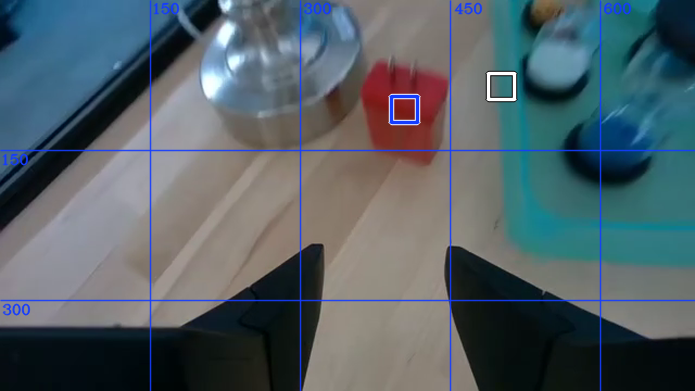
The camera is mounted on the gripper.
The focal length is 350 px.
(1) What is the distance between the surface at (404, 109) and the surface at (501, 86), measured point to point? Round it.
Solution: 10 centimeters
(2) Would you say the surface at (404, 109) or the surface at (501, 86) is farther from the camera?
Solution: the surface at (501, 86)
